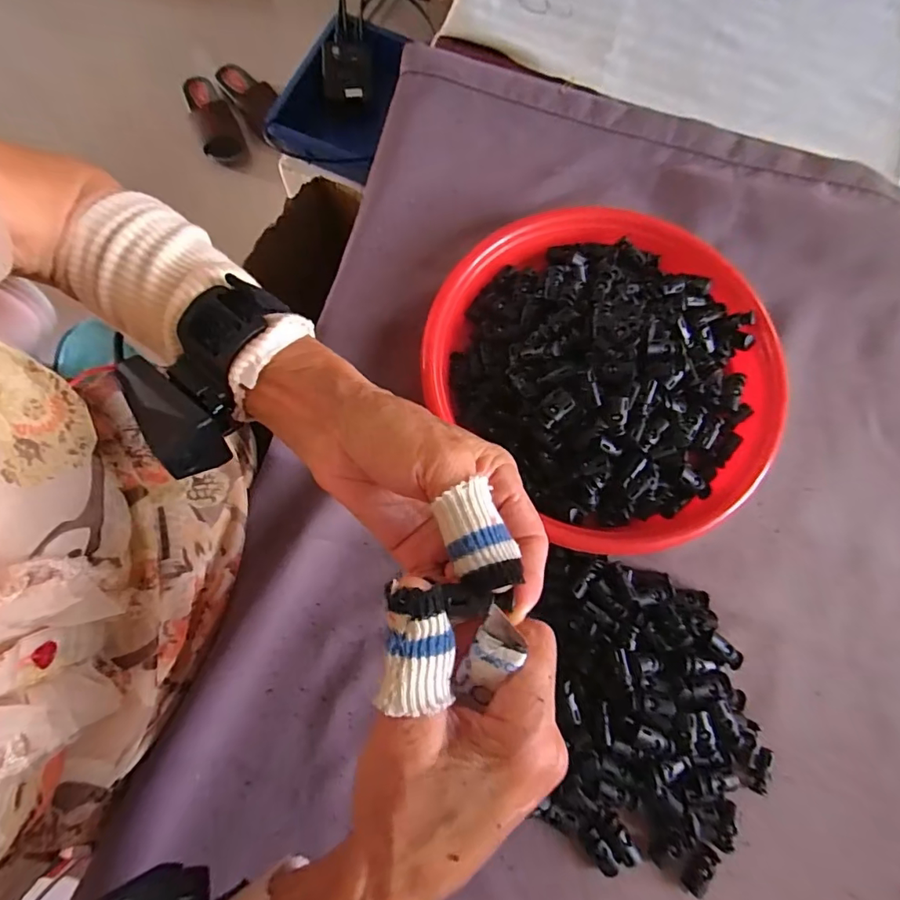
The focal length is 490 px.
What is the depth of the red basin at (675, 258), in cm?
35.4
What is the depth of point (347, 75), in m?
0.748
